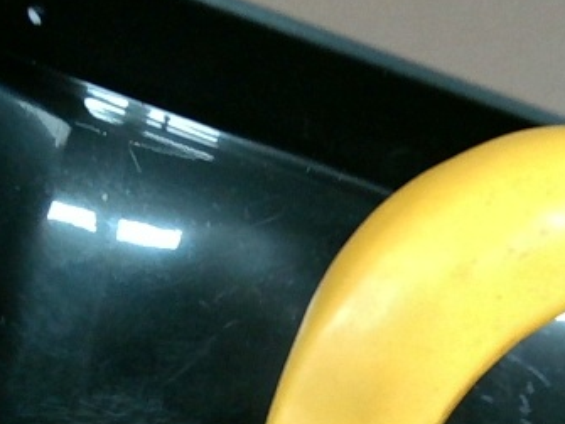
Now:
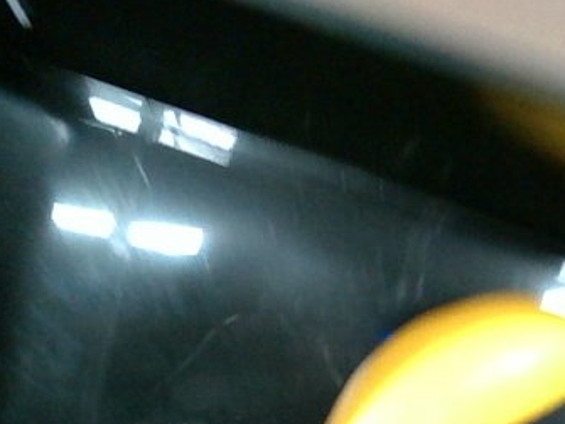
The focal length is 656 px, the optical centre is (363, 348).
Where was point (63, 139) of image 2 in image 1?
[63, 135]
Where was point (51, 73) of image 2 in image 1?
[54, 76]
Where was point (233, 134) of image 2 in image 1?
[214, 130]
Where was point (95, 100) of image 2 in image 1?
[91, 101]
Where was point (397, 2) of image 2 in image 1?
[355, 21]
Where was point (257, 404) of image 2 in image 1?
[231, 363]
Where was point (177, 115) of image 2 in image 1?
[165, 117]
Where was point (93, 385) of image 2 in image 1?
[89, 346]
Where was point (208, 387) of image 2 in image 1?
[189, 348]
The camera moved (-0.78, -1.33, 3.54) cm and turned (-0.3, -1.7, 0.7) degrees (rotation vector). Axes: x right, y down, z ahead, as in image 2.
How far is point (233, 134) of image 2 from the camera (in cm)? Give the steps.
Same point in image 1: (214, 130)
Lens distortion: small
Without the rotation = (214, 130) rotated by (0.3, 1.7, -0.7) degrees = (231, 129)
Parallax in y = 129 − 134 = -5 px, too small to triangulate
Depth ≈ 20.5 cm
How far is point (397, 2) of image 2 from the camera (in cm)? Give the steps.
Same point in image 1: (355, 21)
Lens distortion: small
Without the rotation = (355, 21) rotated by (0.3, 1.7, -0.7) degrees = (370, 17)
Parallax in x = 370 − 397 = -27 px
Pixels from centre = 370 − 363 = 7 px
Depth = (focal length × move right − pixels from centre × move ahead) ÷ parallax = (656 × (-0.78) − 7 × 3.54) ÷ (-27) = (-511.68 − 24.78) ÷ (-27) = -536.46 ÷ (-27) = 19.9 cm
